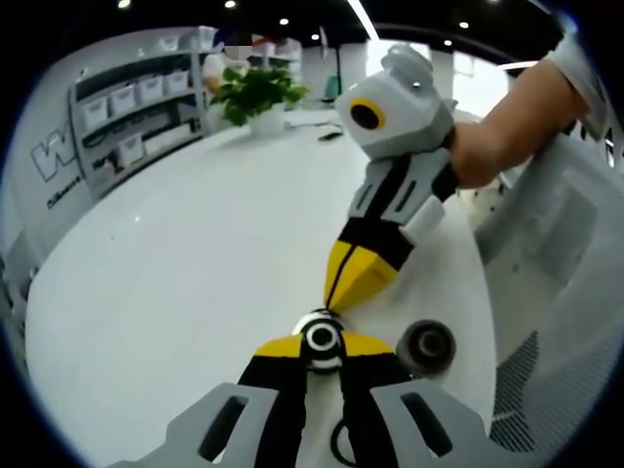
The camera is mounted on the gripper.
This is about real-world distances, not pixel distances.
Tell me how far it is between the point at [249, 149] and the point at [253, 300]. 551 mm
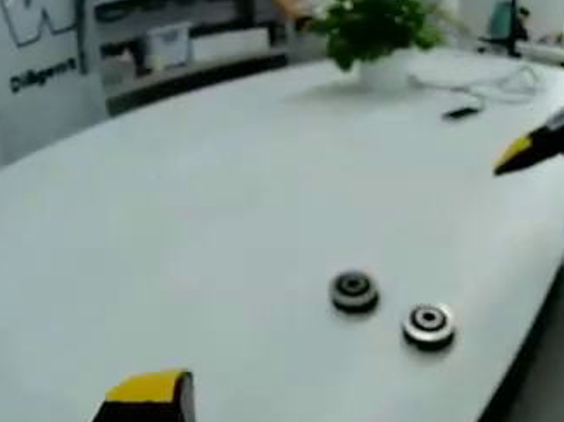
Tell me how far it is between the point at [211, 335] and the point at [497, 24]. 2165 mm
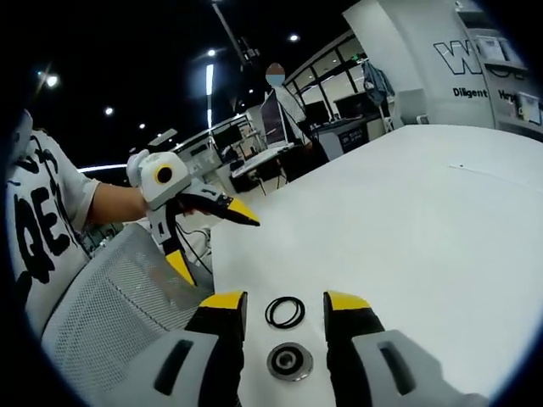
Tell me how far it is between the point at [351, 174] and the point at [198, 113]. 4665 mm
